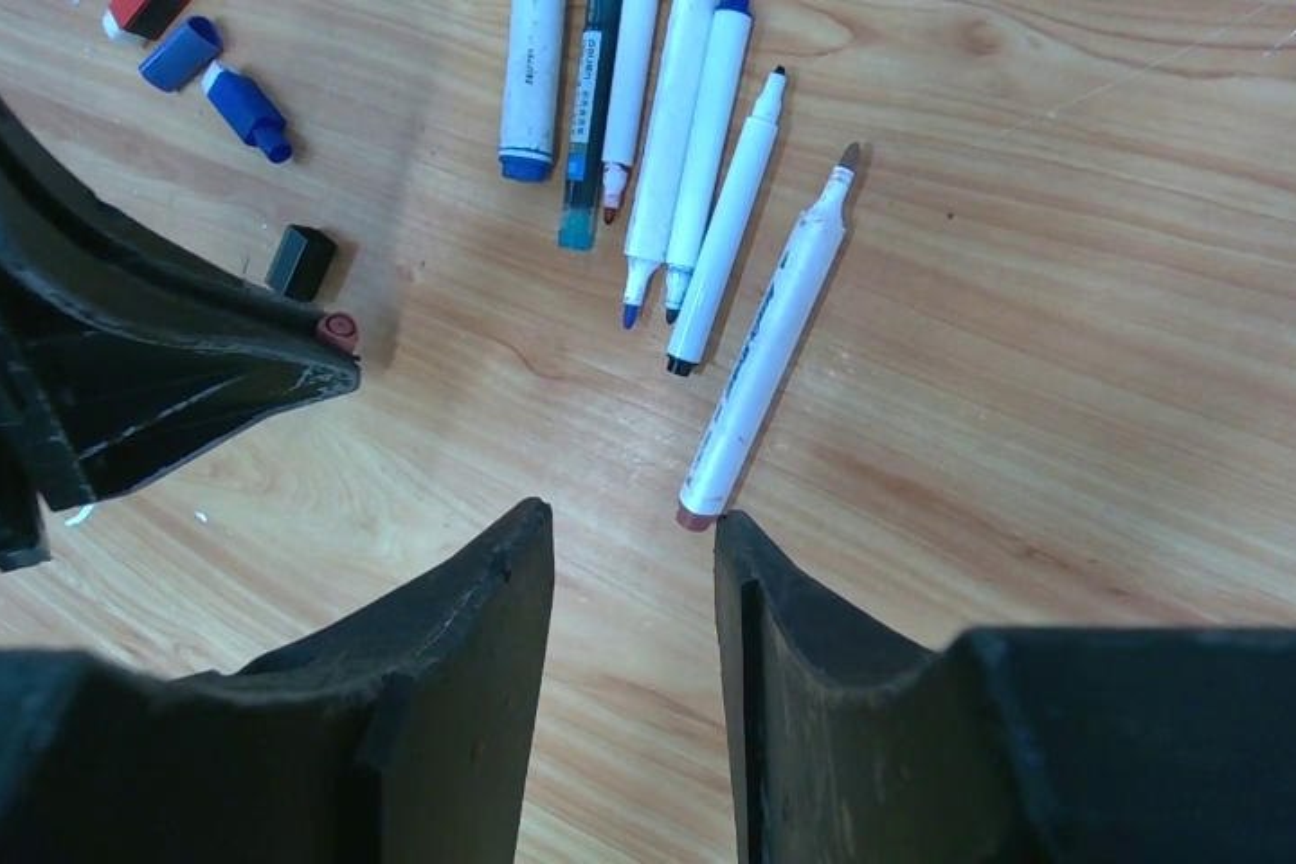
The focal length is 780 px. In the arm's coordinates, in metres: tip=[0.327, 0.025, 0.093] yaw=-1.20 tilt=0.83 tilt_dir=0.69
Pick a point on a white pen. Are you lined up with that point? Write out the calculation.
White pen: pixel (756, 139)
Spot straight below the gripper: (724, 468)
Gap right in the image: about 0.009 m
Gap up in the image: about 0.087 m
Image right, in the arm's axes = (cos(yaw), sin(yaw)) = (cos(-1.20), sin(-1.20)) = (0.362, -0.932)
Image up, in the arm's axes = (-sin(yaw), cos(yaw)) = (0.932, 0.362)
Move = gap right * image right + gap up * image up = 0.009 * (0.362, -0.932) + 0.087 * (0.932, 0.362) = (0.084, 0.023) m
New position = tip + move = (0.327, 0.025) + (0.084, 0.023) = (0.411, 0.048) m
Length of the move = sqrt(0.084^2 + 0.023^2) = 0.087 m
Lined up (within 0.02 m)? 0.087 >= 0.02, so no
